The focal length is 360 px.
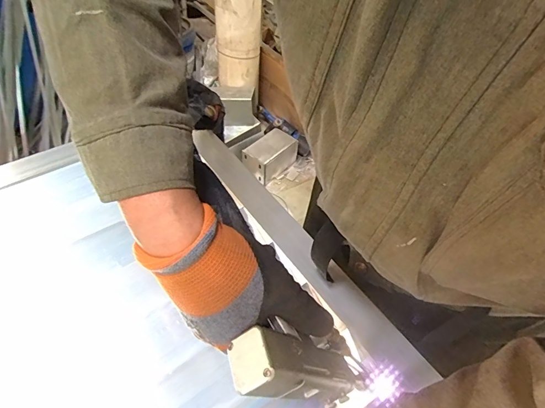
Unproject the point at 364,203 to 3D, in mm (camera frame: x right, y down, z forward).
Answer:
(65, -1, 255)

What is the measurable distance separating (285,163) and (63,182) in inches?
48.37

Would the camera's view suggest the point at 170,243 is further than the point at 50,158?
No

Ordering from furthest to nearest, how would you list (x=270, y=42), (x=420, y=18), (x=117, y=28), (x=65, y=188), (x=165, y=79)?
1. (x=270, y=42)
2. (x=65, y=188)
3. (x=165, y=79)
4. (x=117, y=28)
5. (x=420, y=18)

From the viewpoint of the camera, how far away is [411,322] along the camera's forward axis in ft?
1.58

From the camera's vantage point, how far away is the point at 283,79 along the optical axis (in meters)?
1.78

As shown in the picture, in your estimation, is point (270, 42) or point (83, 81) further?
point (270, 42)

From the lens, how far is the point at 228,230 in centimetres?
26.9

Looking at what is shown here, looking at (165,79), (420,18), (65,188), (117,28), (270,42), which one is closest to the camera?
(420,18)

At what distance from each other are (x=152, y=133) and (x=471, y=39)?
196mm

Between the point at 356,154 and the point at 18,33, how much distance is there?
1649 millimetres

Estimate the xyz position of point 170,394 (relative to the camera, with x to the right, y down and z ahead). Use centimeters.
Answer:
(-11.0, 20.6, 39.0)

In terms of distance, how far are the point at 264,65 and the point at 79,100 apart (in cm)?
166.4

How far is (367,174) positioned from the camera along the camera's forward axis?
9.37 inches

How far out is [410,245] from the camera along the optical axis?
0.25 metres

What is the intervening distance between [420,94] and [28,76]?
5.855 feet

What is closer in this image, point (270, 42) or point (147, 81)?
point (147, 81)

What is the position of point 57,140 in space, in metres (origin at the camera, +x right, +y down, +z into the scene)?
(-0.963, -0.283, 1.620)

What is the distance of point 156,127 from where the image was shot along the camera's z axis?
25.0 cm

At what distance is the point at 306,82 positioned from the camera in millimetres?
256

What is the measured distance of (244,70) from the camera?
166.5 cm

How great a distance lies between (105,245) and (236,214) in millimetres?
274

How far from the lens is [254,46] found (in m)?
1.63
